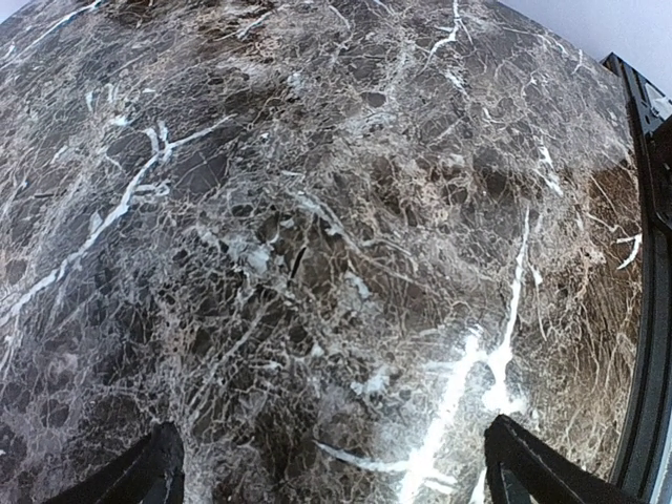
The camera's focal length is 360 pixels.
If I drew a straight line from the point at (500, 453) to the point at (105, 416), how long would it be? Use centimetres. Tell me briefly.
Just about 16.1 cm.

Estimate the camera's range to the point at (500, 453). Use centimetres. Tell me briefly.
Roughly 8.2 cm.

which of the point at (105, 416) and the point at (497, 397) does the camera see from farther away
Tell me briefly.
I'd go with the point at (497, 397).

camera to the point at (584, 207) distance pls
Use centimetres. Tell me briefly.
Looks like 21.4 cm.

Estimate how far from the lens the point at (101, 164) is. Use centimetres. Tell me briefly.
I'd say 18.3 cm.

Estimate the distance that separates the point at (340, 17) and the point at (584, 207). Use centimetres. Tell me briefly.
Looks like 24.9 cm.

